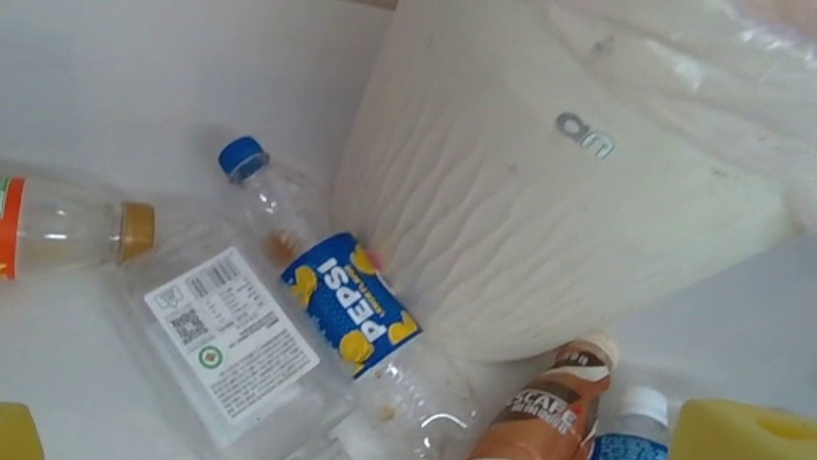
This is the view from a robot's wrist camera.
Scrolling through this picture from its upper end, which of the white label at (231,344) or the blue cap at (243,157) do you come across first?
[A] the white label
[B] the blue cap
[B]
To drag a selection box from the center of the white label at (231,344) to the center of the blue cap at (243,157) in top-origin pixel coordinates, would the y displacement be negative or positive?
[A] positive
[B] negative
[B]
If one arm comes in from the left edge of the photo and another from the right, which arm is nearer to the blue cap at (243,157), right or left?
[A] right
[B] left
[B]
Would swinging the camera left bring the blue cap at (243,157) closer to the middle of the image?
[A] yes
[B] no
[A]
